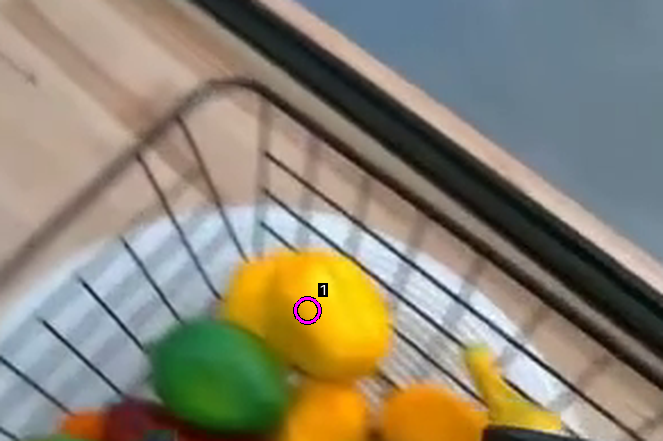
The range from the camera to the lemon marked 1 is 33.3 cm.
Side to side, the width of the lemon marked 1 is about 5.9 cm.
